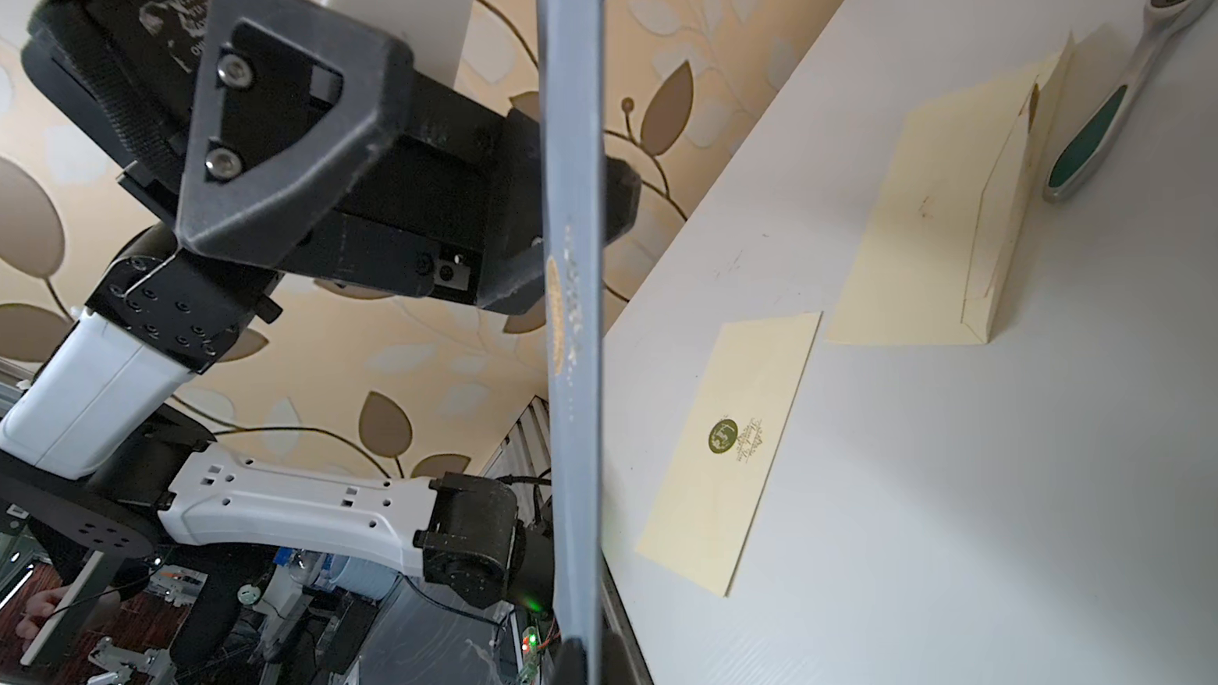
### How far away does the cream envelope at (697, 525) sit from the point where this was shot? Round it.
Roughly 42 cm.

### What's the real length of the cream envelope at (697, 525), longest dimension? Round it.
Roughly 22 cm.

